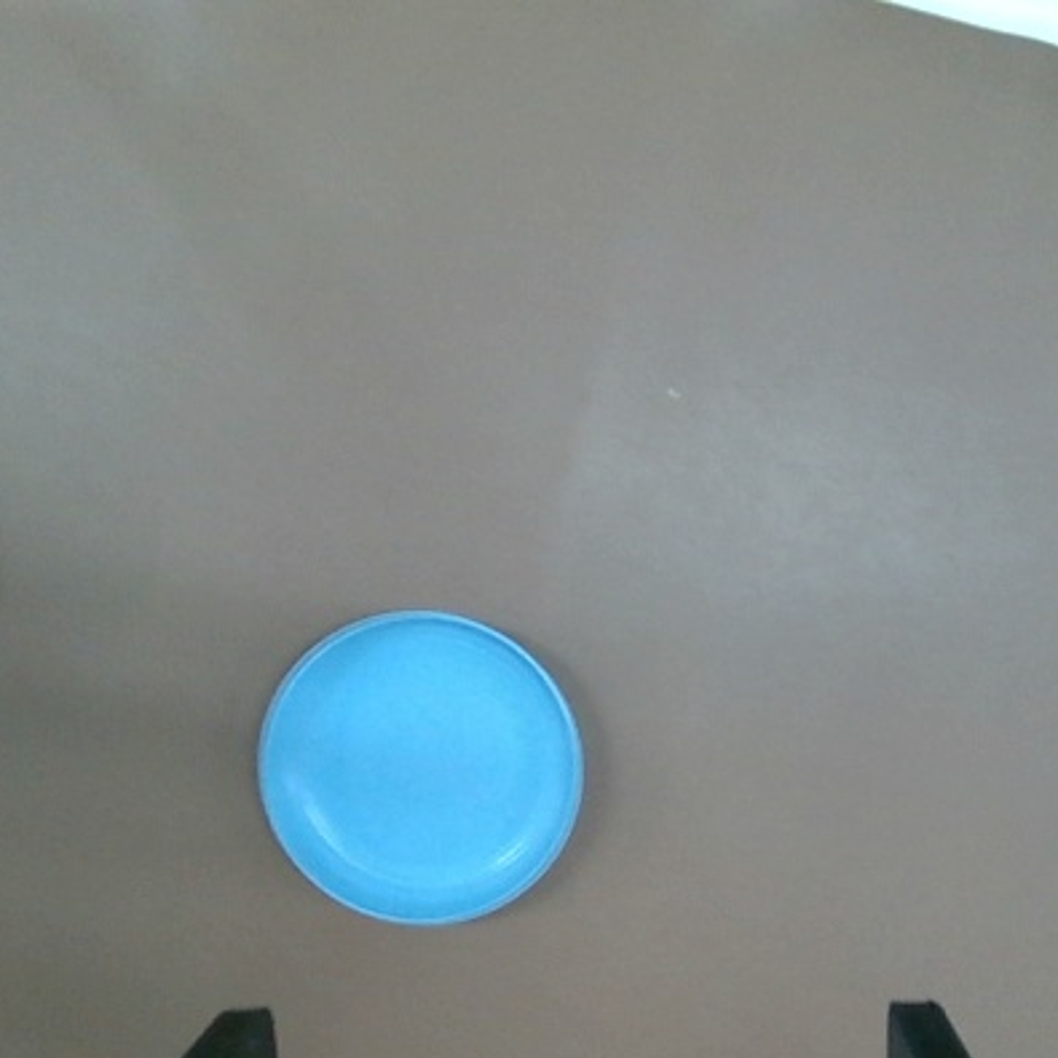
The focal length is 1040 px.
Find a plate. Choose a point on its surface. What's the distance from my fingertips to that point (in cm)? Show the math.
Where the fingertips would meet: at (583, 1024), depth: about 16.4 cm
Plate: at (421, 770), depth: about 66.0 cm
Ahead = object depth - fingertip depth = 66.0 - 16.4 = 49.6 cm
Right of the fingertips: about -13.6 cm
Down from the fingertips: about 1.9 cm
Straight-line distance = sqrt(ahead^2 + right^2 + down^2) = sqrt(49.6^2 + (-13.6)^2 + 1.9^2) = 51.5 cm
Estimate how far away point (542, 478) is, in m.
0.652
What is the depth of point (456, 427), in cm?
64.6
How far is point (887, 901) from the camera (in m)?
0.690
